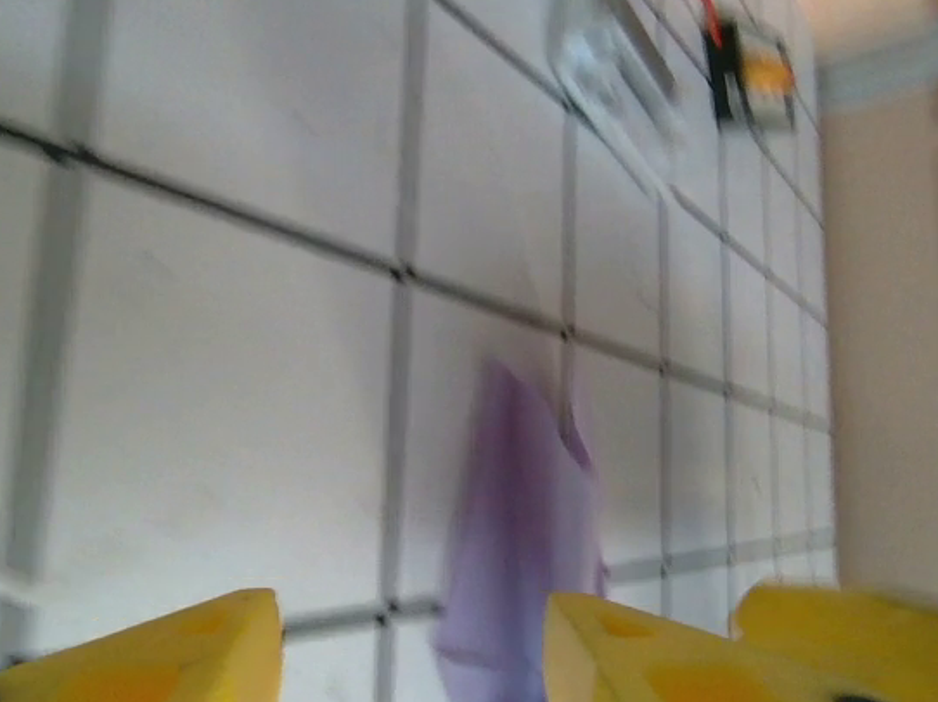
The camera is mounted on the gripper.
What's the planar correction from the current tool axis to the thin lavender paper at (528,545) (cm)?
4.5 cm right, then 9.5 cm down

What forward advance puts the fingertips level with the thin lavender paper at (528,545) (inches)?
5.1 in

